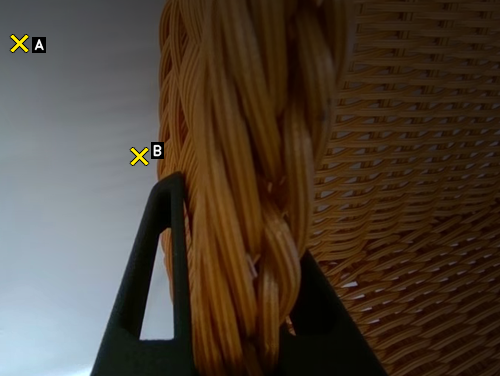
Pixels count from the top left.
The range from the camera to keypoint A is 16.3 cm.
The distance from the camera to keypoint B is 20.8 cm.
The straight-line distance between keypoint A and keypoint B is 6.8 cm.
